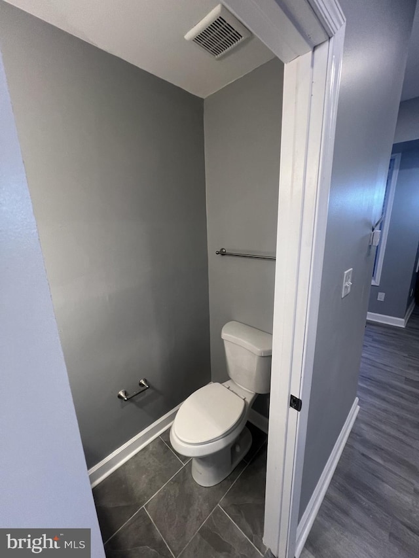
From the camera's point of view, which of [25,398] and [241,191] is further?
[241,191]

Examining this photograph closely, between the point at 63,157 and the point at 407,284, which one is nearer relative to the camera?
the point at 63,157

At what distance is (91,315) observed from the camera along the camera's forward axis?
125 centimetres

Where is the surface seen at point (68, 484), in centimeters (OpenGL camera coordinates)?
(-24, -35, -39)

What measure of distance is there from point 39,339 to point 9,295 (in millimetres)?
77

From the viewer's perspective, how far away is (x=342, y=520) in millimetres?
1151

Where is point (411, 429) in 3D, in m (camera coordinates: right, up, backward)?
(1.45, -1.08, -1.63)

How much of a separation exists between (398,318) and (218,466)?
3.17m

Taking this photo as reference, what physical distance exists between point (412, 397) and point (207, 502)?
1861 millimetres

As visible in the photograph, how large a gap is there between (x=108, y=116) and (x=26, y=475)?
4.70 feet

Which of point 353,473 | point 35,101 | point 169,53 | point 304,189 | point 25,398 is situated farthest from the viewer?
point 353,473

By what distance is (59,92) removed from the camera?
1026 millimetres

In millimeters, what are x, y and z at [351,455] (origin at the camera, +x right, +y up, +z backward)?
(919, -1140, -1468)

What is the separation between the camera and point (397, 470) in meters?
1.38

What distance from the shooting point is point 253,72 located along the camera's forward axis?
1.30m

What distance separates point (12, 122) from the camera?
278 mm

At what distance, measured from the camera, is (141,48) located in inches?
44.1

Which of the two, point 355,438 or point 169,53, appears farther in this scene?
point 355,438

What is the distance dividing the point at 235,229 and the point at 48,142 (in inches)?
43.2

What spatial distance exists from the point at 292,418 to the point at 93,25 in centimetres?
180

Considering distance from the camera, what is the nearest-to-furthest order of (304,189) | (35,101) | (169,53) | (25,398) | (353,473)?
(25,398) → (304,189) → (35,101) → (169,53) → (353,473)

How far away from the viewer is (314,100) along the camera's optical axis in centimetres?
60

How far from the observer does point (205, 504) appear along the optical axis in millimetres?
1242
